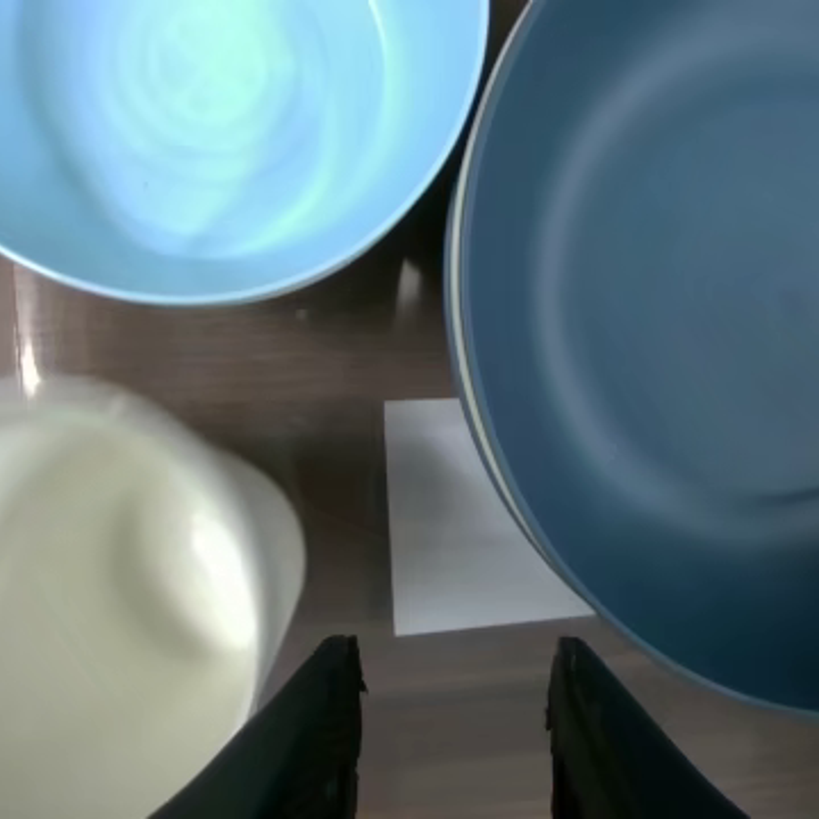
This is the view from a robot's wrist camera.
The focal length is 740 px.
What's the image-vertical offset of the light blue bowl near (x=178, y=146) from the gripper's line in the wrist camera (cm)? No need to be exact. -> 5 centimeters up.
Along the gripper's forward direction, how far do the fingertips have left to the light blue bowl near (x=178, y=146) (cm)? No need to be exact. -> 13 centimeters.
If you want to line up with the light blue bowl near (x=178, y=146), is it a left or a right move? -> Left.
